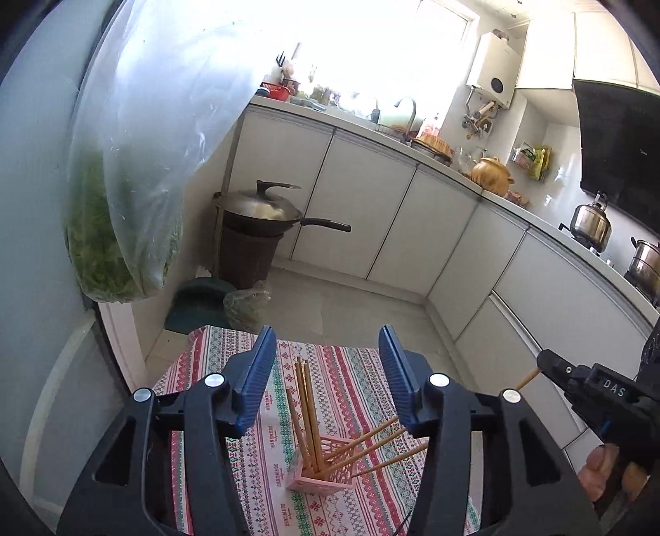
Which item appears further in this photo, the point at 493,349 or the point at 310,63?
the point at 310,63

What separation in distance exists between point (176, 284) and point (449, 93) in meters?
1.914

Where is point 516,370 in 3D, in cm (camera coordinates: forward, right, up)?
(68.7, 67.7, -36.7)

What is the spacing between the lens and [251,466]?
286 mm

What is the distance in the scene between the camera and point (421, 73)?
1.239 metres

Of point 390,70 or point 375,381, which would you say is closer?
point 375,381

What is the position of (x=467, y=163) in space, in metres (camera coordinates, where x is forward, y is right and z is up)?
(1.308, 0.852, 0.656)

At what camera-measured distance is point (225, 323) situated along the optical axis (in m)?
0.774

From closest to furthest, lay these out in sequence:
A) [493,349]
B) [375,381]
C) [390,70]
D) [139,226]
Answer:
[139,226], [375,381], [493,349], [390,70]

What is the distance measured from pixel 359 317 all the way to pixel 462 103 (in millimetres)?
1561

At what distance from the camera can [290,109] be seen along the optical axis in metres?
0.865

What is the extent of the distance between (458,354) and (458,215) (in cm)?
68.5

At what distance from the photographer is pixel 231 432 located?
6.1 centimetres

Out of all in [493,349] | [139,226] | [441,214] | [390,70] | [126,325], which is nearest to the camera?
[139,226]

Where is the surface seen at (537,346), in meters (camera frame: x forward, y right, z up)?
(0.631, 0.715, -0.264)

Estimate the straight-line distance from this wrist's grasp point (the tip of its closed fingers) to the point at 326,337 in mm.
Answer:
887

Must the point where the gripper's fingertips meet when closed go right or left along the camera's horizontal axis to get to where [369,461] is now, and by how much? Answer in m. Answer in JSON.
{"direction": "right", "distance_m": 0.070}

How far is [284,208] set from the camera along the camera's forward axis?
886mm

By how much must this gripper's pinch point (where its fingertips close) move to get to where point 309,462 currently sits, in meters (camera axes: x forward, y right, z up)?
(0.139, -0.028, -0.225)

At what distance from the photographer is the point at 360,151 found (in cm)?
98.8

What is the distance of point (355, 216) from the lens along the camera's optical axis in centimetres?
113.3

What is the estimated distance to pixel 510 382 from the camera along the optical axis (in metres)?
0.689

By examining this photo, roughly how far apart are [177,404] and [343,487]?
0.934ft

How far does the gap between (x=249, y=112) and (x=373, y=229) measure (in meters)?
0.767

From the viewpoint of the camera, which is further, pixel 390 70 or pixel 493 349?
pixel 390 70

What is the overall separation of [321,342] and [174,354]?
54.6 cm

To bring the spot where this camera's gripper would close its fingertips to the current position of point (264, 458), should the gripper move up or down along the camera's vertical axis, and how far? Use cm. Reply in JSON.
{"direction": "down", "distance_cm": 25.9}
